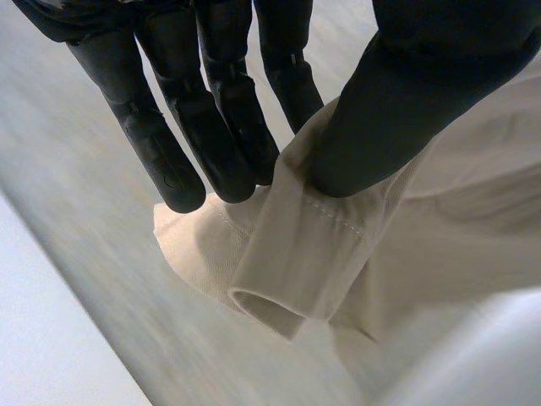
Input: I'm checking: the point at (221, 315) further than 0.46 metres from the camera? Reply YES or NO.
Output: YES
